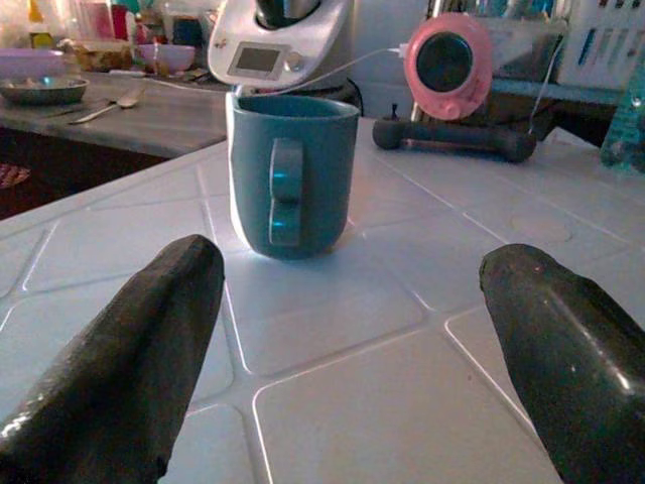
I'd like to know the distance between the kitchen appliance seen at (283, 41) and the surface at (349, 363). about 71.4 centimeters
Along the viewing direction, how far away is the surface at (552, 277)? about 7.8 centimeters
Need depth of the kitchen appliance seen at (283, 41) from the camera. about 75.3 centimeters
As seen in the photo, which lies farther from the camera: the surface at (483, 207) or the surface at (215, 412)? the surface at (483, 207)
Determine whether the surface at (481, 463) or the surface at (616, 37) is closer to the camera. the surface at (481, 463)
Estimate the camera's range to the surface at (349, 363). about 17.3 centimeters
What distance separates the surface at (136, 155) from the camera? about 49.5 centimeters
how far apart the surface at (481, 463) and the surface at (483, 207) about 24.8 centimeters
